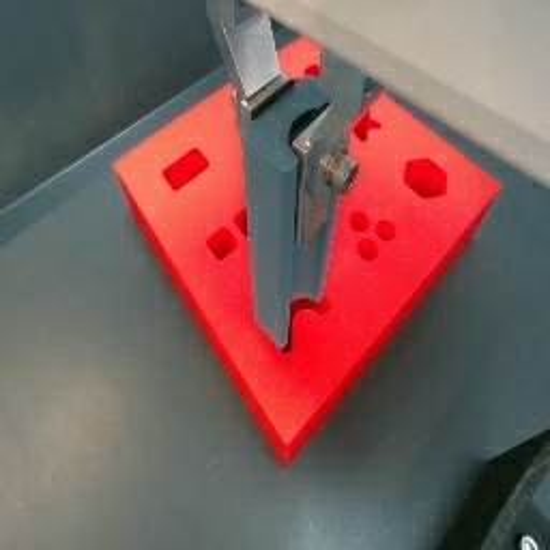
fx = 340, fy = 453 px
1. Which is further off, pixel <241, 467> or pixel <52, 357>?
It's pixel <52, 357>.
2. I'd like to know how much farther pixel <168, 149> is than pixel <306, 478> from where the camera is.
Something like 6.6 centimetres.
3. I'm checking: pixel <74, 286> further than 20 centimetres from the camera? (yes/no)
yes
